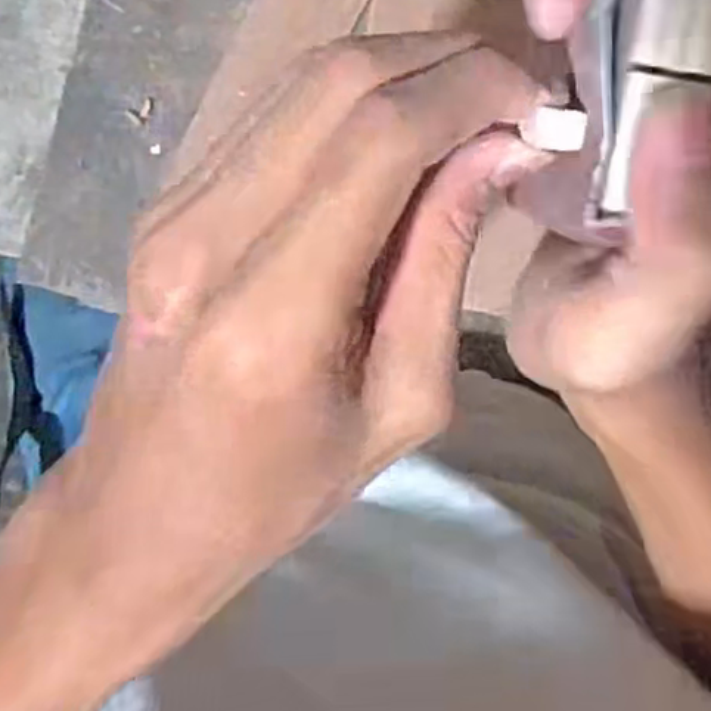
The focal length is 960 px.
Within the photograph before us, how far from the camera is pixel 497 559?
1.164 ft

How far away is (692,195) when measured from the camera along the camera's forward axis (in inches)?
6.53

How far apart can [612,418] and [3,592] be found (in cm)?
15.5

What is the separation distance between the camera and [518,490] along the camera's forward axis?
0.384m

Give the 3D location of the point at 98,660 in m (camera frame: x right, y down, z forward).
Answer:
(-0.058, 0.067, 0.240)

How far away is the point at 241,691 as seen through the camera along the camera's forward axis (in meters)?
0.316

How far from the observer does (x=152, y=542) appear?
0.737 ft

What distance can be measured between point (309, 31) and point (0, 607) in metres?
0.331

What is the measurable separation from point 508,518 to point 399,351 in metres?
0.178

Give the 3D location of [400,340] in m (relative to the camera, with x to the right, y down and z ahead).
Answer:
(0.010, -0.004, 0.212)

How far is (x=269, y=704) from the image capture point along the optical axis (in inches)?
12.23

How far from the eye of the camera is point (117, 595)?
0.758 feet

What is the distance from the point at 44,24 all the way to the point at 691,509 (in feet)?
1.455

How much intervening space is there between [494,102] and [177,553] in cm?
12.0

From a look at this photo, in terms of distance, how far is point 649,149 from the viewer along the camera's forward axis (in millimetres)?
166

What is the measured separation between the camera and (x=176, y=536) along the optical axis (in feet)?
0.728

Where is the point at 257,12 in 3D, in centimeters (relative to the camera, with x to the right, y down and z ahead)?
(-5.1, -17.9, 48.2)
